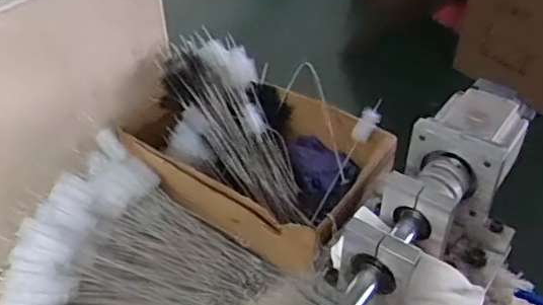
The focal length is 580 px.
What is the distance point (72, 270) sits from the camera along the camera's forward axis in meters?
0.58

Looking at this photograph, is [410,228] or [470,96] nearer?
[410,228]

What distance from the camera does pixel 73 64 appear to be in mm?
634

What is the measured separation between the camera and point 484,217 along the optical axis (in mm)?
556

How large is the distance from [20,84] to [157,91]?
0.565ft

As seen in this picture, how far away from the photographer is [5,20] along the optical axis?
1.810ft

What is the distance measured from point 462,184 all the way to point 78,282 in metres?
0.38

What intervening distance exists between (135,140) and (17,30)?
0.557 ft

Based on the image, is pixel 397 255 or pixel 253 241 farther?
pixel 253 241

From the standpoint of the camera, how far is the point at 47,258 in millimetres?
570

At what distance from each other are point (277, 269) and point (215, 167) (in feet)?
0.47

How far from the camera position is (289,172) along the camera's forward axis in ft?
2.27

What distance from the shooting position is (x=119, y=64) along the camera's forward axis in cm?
68.1

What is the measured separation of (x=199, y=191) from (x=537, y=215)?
1044 millimetres

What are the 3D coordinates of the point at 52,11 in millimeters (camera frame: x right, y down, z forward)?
(-223, -143, 594)

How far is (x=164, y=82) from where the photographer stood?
0.72 meters

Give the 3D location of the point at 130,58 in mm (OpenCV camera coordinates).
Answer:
(-167, -111, 690)

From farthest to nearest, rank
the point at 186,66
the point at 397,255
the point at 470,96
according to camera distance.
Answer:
the point at 186,66 > the point at 470,96 > the point at 397,255

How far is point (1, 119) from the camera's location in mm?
584

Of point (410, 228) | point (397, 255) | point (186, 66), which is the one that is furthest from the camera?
point (186, 66)

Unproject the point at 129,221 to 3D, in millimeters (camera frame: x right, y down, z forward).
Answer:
(-152, 73, 625)

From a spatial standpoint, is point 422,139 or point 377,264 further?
point 422,139

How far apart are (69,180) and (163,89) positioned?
0.17 m
